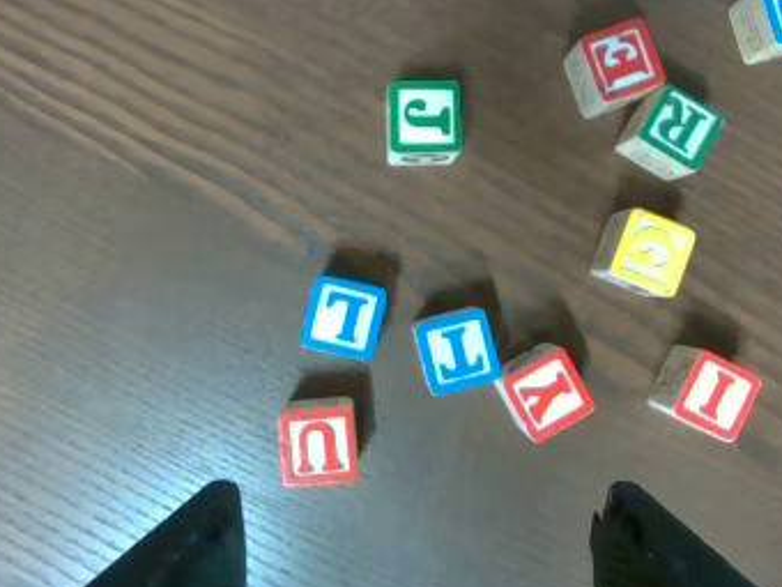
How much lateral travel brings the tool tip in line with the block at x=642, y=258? 9.6cm to the right.
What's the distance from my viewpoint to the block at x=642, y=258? 31.5cm.
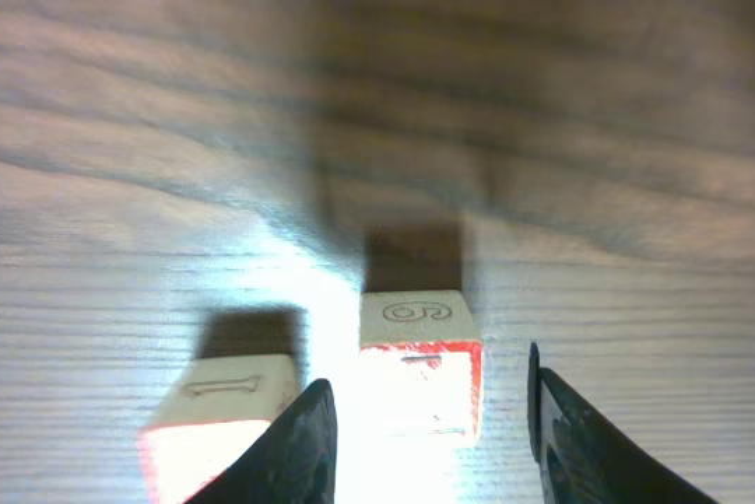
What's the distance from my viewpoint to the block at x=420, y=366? 10.3cm.
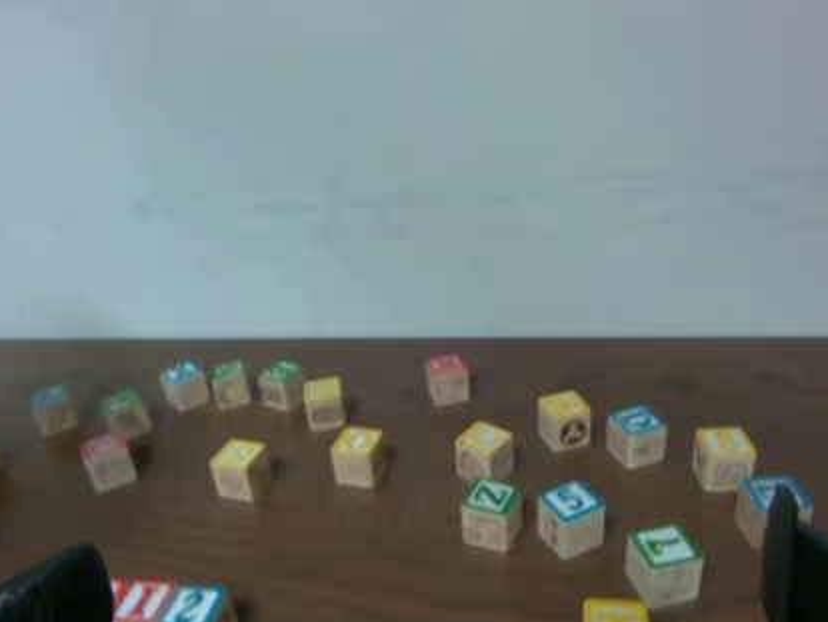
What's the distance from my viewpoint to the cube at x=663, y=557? 35.0cm.
